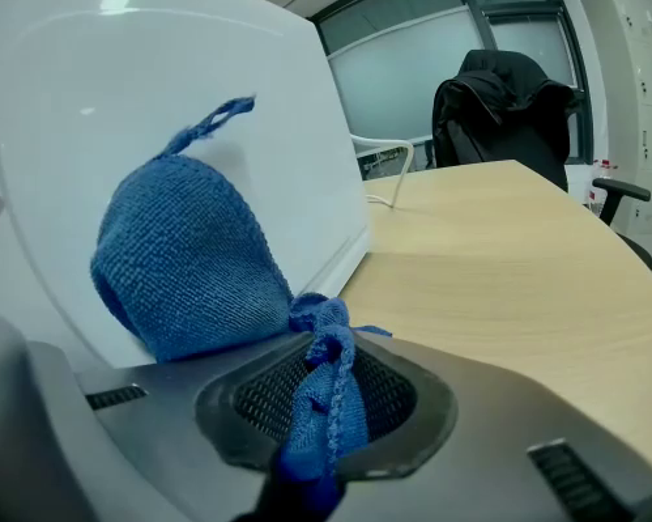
Checking: how far is the spot at pixel (439, 75) from the spot at pixel (469, 283)? Use cm. Number only. Answer: 235.2
From where this photo was taken, how far away is the spot at pixel (469, 283)? Use cm. Number only. Answer: 14.6
Between the spot at pixel (472, 144) and the spot at pixel (405, 300), what's the distance? Use cm. Number only. Answer: 63.2
What depth does the camera see the spot at pixel (472, 144) at? Use cm. Number only. Answer: 46.7
How far apart, point to point, are the spot at pixel (365, 166) and the spot at pixel (435, 152)? Use cm. Number only. Answer: 194.3
